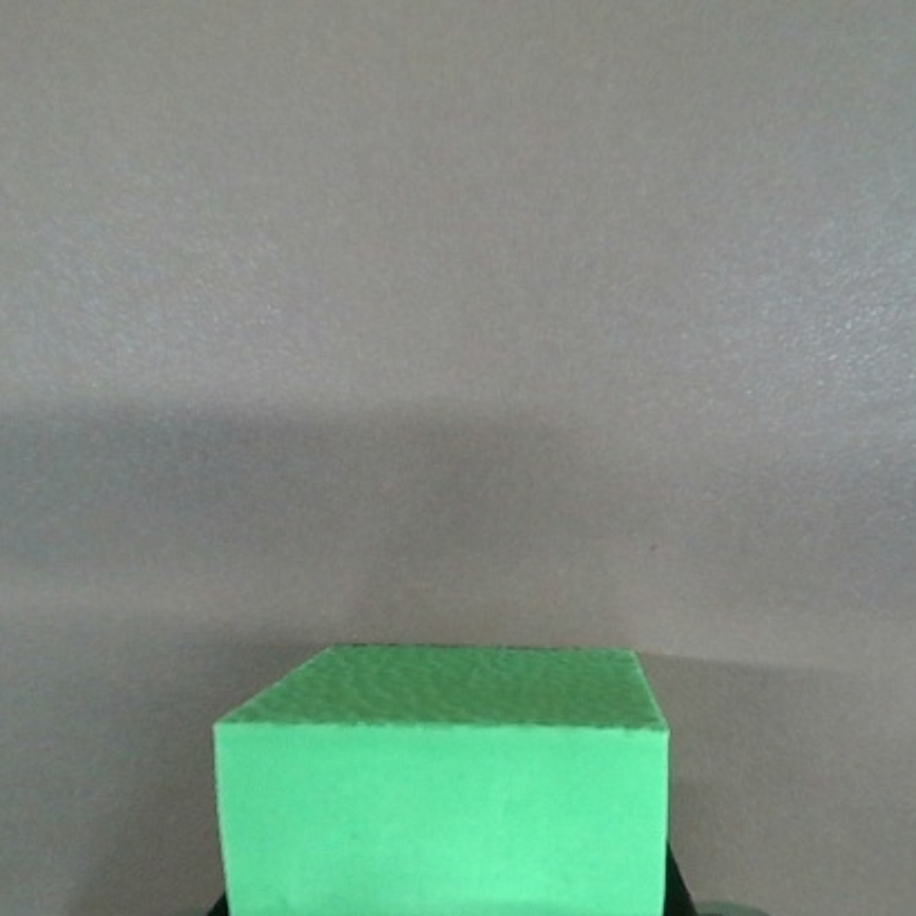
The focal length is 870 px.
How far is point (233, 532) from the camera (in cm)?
16.9
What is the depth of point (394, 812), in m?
0.109
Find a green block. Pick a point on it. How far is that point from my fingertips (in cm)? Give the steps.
Where the fingertips would meet: at (466, 854), depth ≈ 16.4 cm
Green block: at (445, 814), depth ≈ 10.9 cm
Ahead = object depth - fingertip depth = 10.9 - 16.4 = -5.5 cm
Right of the fingertips ≈ 0.1 cm
Down from the fingertips ≈ -2.5 cm
Distance = √(ahead² + right² + down²) = √((-5.5)² + 0.1² + (-2.5)²) = 6.0 cm
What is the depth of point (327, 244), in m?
0.161
